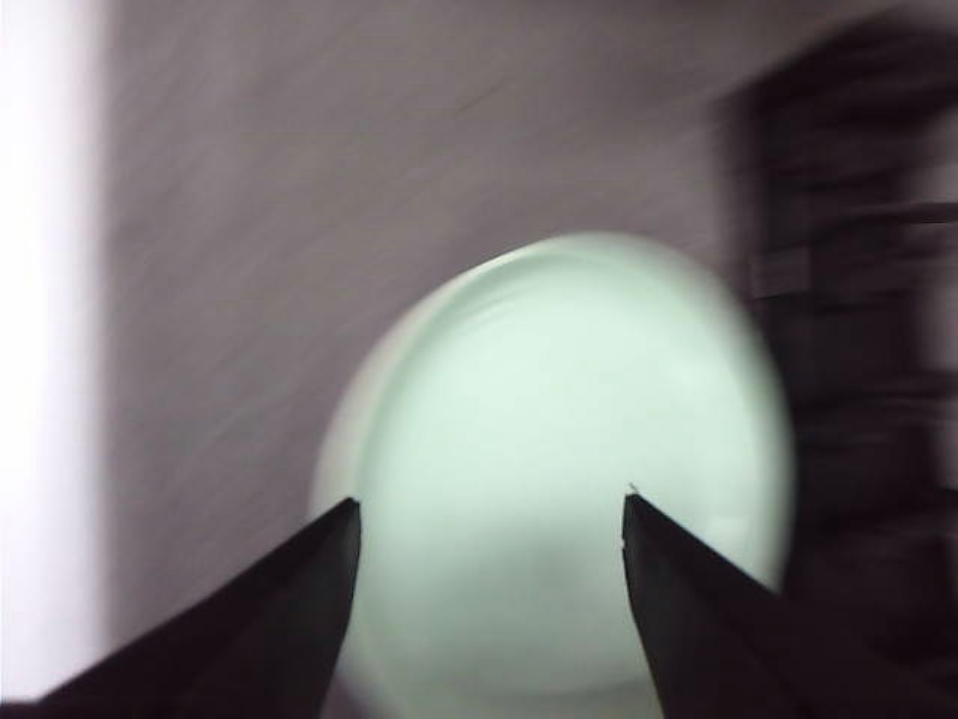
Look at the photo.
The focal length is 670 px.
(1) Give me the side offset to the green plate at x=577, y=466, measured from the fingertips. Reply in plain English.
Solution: That's 1.4 in right.
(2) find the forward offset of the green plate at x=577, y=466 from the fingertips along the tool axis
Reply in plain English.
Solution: Roughly 5.8 in.
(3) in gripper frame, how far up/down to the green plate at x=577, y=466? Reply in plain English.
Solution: The gripper should go 3.0 in down.
